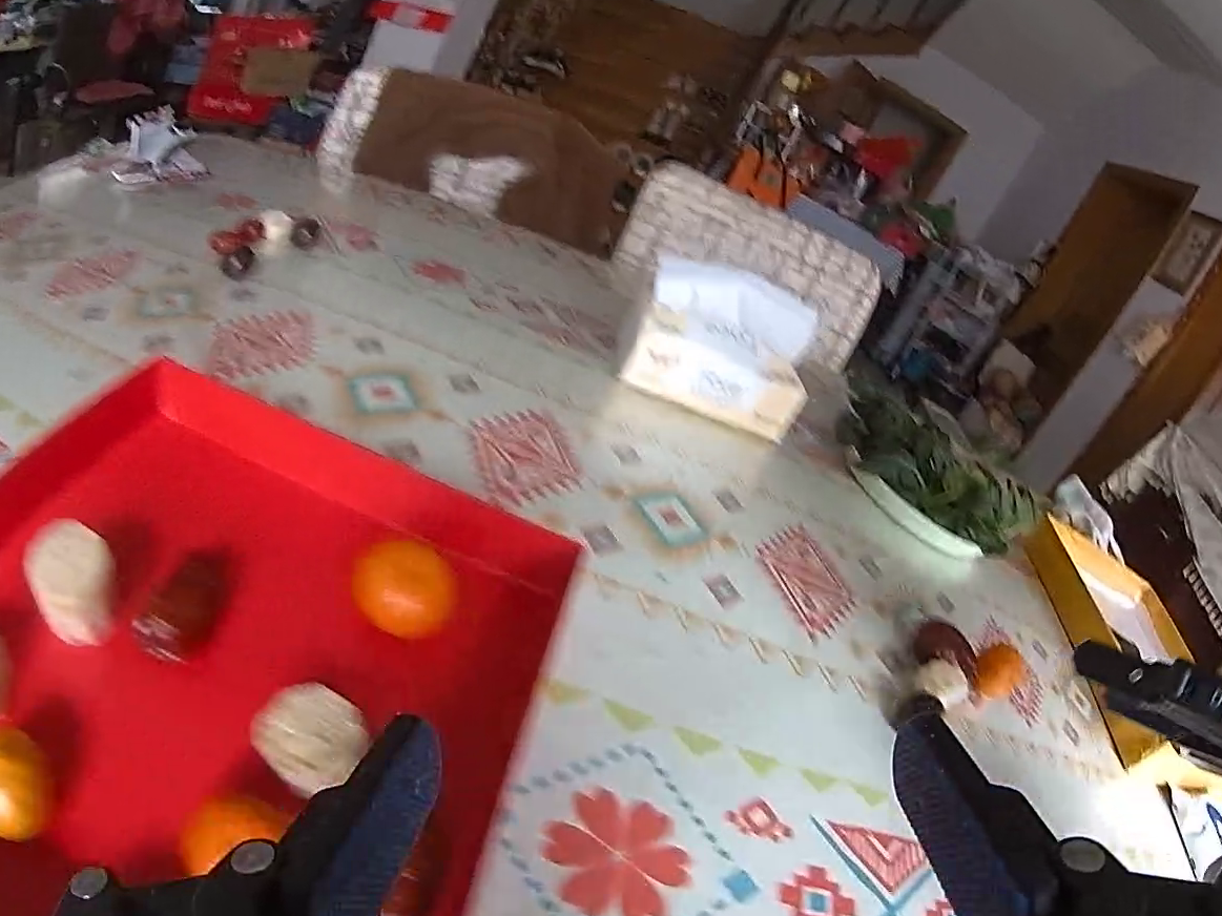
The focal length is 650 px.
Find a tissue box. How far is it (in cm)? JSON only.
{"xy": [684, 358], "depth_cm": 45.3}
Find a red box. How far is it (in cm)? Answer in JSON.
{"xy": [177, 463], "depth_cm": 23.0}
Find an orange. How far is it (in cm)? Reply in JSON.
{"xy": [405, 586], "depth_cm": 21.7}
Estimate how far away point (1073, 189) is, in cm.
315.9
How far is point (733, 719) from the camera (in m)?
0.28
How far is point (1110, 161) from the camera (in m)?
2.83
